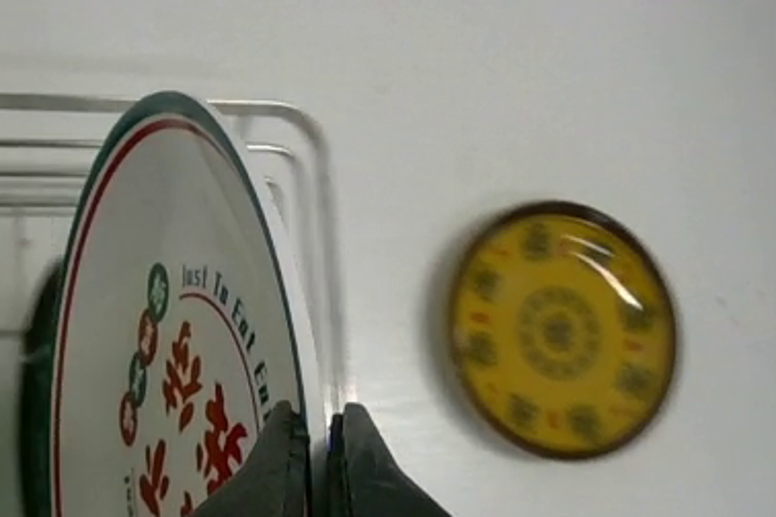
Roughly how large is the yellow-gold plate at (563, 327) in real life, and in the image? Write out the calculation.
Actual size ≈ 14.8 cm
Opposite edges: (562, 202), (562, 456)
Apparent size = 456 - 202 = 254 px
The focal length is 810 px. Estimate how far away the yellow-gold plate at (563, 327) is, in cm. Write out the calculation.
Depth = focal length × actual size / apparent size = 810 × 14.8 / 254 = 47.2 cm
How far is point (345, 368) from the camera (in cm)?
44.1
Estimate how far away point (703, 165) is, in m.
0.534
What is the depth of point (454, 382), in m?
0.457
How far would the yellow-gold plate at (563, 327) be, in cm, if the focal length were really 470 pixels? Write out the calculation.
Depth = focal length × actual size / apparent size = 470 × 14.8 / 254 = 27.4 cm
